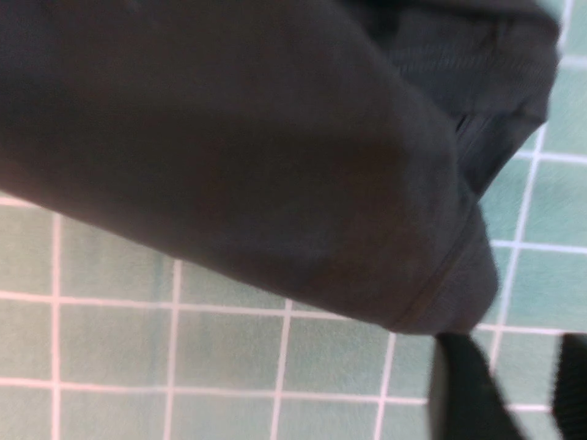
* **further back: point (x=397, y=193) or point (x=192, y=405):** point (x=192, y=405)
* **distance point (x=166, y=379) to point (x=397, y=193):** 125 millimetres
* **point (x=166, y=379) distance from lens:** 237 millimetres
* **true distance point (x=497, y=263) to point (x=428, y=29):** 101 millimetres
